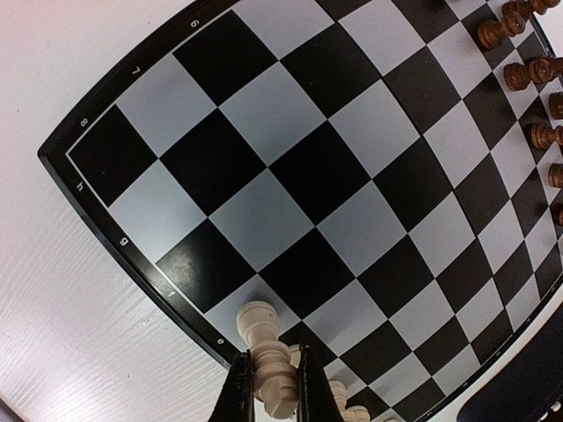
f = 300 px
<question>How do the spot at pixel 201,396 and the spot at pixel 447,189 compare, which is closer to the camera?</question>
<answer>the spot at pixel 447,189</answer>
<question>What depth does the camera see the spot at pixel 267,178 at in cm?</question>
<answer>approximately 12.1 cm</answer>
<question>Need depth of the spot at pixel 72,295 from the camera. Answer in cm.</question>
<answer>approximately 13.6 cm</answer>
<question>please estimate depth for the spot at pixel 459,41
Answer in cm.</question>
<answer>approximately 11.7 cm</answer>
<question>Give me the range from the camera to the spot at pixel 214,229. Answer in cm.</question>
<answer>approximately 12.2 cm</answer>
<question>Tell me the distance from the viewpoint to the spot at pixel 449,69. Answer in cm.</question>
<answer>approximately 11.9 cm</answer>
<question>Any idea how far the spot at pixel 214,229 is from the spot at pixel 459,41 in cm?</question>
<answer>approximately 15.0 cm</answer>
<question>how far between the spot at pixel 72,295 and the spot at pixel 447,189
Answer in cm.</question>
<answer>approximately 20.1 cm</answer>
